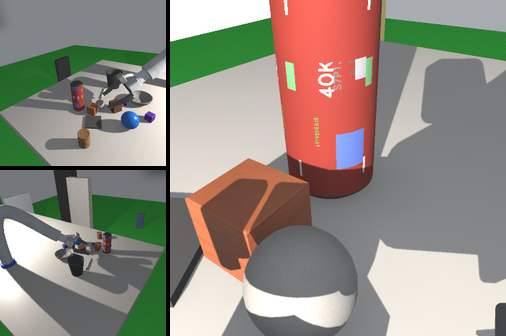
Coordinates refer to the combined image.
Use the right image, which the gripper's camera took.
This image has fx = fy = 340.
Question: How far from the camera would you say the cube at [246, 211] is?
Answer: roughly 136 millimeters

Question: What depth would a depth sensor at the camera report for the spot at pixel [420, 141]?
Answer: roughly 256 millimeters

Question: How much greater is the camera distance to the spot at pixel [487, 180] than to the ball at [300, 286]?
Answer: roughly 108 millimeters

Question: What is the true 3D distance from the ball at [300, 286] to the cube at [246, 211]?
Answer: roughly 43 millimeters

Question: Looking at this photo, what's the depth of the can at [328, 74]?
Answer: roughly 155 millimeters

Question: Guess how far the spot at pixel [428, 100] is from the lens.
Answer: roughly 316 millimeters

Question: how far apart the spot at pixel [321, 296] and the can at [328, 74]
Answer: roughly 95 millimeters

Question: how much behind the spot at pixel [455, 279] is the spot at pixel [487, 146]
Answer: roughly 93 millimeters

